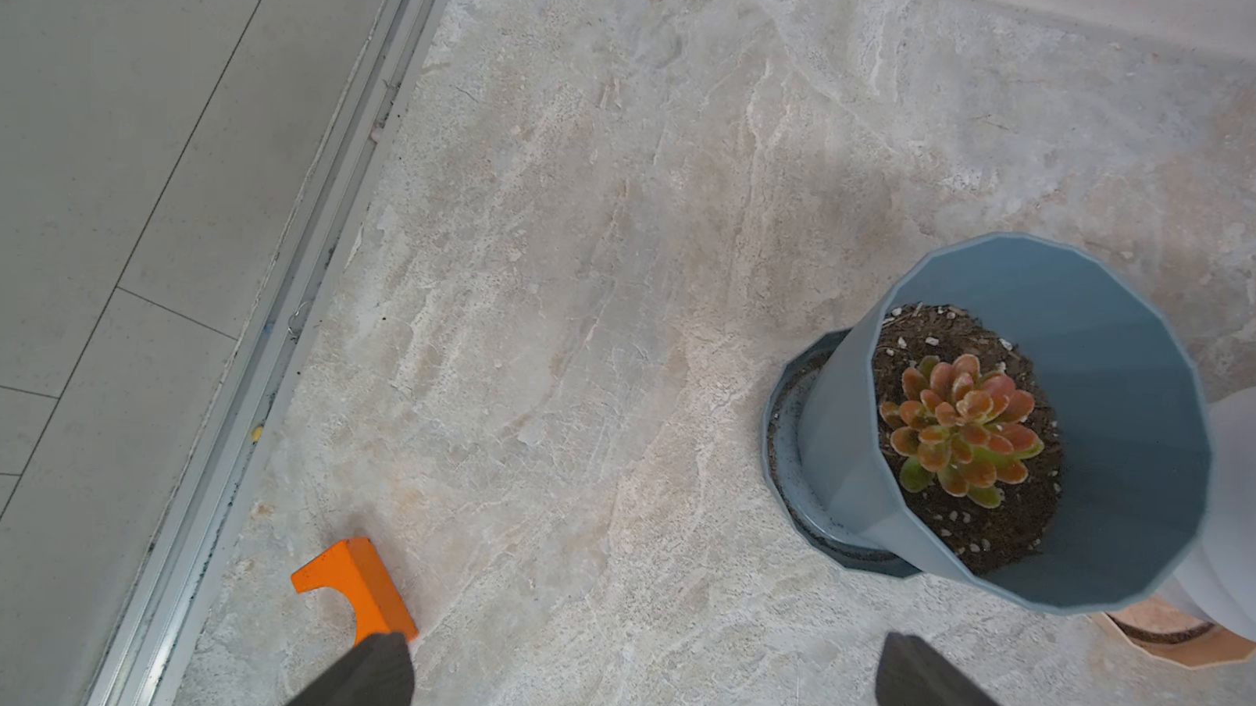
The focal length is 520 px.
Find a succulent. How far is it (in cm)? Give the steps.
Location: (961, 435)
Endpoints: (915, 491), (1003, 374)
Apparent size = √((1003 − 915)² + (491 − 374)²) = 146 px
Real size ≈ 6.3 cm
Distance = focal length × real size / apparent size = 520 × 6.3 / 146 = 22.4 cm
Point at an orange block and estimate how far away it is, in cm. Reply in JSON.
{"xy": [347, 568], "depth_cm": 26.1}
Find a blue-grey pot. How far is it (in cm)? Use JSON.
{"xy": [1112, 366], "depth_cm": 23.4}
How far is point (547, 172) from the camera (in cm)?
35.6
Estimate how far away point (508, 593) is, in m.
0.291
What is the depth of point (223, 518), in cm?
31.0
